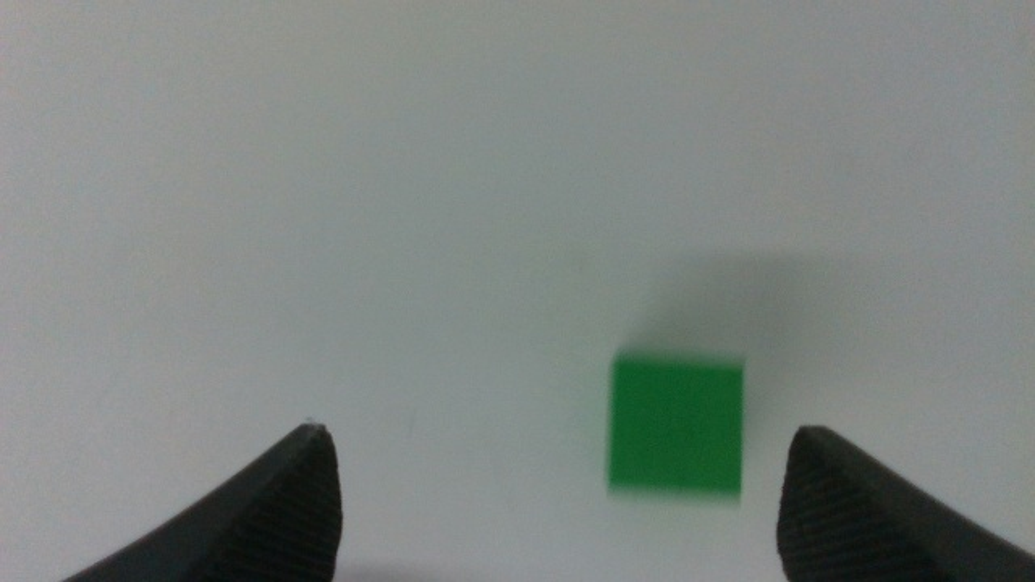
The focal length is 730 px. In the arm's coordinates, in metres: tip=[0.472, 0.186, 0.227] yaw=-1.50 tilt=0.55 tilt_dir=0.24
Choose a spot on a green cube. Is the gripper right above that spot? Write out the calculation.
Green cube: at (676, 424)
Where the gripper would land: (581, 450)
Gap right in the image ≈ 0.036 m
Gap up in the image ≈ 0.011 m
Image right, in the arm's axes = (cos(yaw), sin(yaw)) = (cos(-1.50), sin(-1.50)) = (0.071, -0.997)
Image up, in the arm's axes = (-sin(yaw), cos(yaw)) = (0.997, 0.071)
Move = gap right · image right + gap up · image up = 0.036 · (0.071, -0.997) + 0.011 · (0.997, 0.071) = (0.014, -0.035) m
New position = tip + move = (0.472, 0.186) + (0.014, -0.035) = (0.486, 0.151) m
Distance to move = √(0.014² + (-0.035)²) = 0.038 m
Lined up (within 0.02 m)? 0.038 ≥ 0.02, so no
